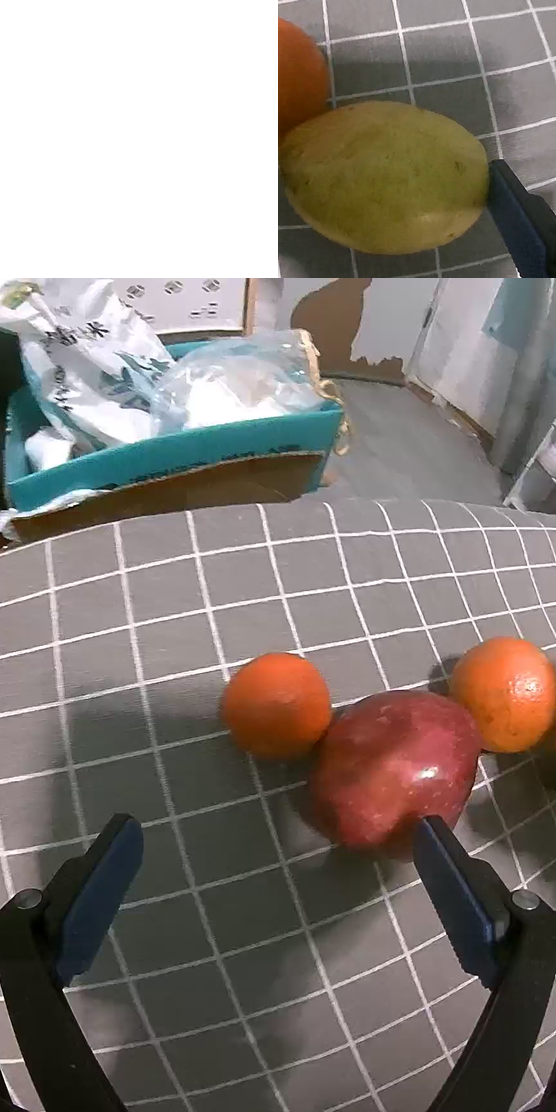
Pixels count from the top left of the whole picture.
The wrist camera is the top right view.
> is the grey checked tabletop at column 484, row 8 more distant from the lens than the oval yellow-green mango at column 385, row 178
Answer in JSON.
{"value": true}
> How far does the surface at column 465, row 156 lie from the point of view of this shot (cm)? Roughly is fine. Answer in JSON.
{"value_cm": 10}
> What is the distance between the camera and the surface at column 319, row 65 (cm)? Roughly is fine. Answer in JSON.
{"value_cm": 12}
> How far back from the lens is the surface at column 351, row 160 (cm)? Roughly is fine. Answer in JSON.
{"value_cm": 9}
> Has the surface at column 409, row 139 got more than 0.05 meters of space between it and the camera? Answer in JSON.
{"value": true}
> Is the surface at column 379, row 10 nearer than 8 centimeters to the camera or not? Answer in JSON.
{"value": false}
